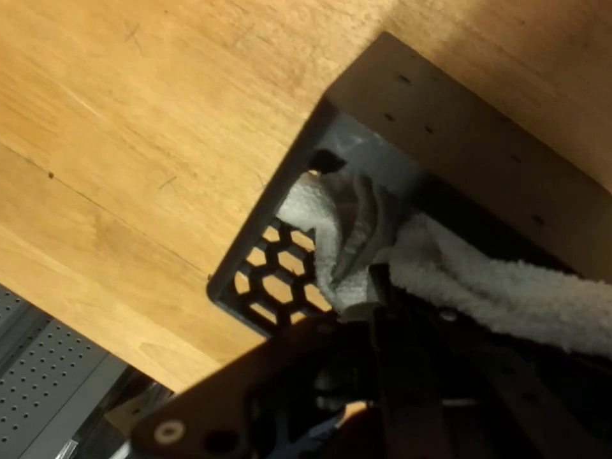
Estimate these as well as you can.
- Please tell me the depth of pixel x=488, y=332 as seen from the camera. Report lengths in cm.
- Around 12.2 cm
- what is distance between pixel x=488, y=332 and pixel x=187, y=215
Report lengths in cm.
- Around 23.5 cm
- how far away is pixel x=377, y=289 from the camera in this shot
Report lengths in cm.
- Around 14.9 cm
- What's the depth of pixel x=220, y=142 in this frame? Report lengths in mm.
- Around 280 mm
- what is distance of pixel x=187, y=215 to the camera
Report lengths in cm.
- Around 31.6 cm
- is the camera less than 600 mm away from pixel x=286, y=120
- Yep
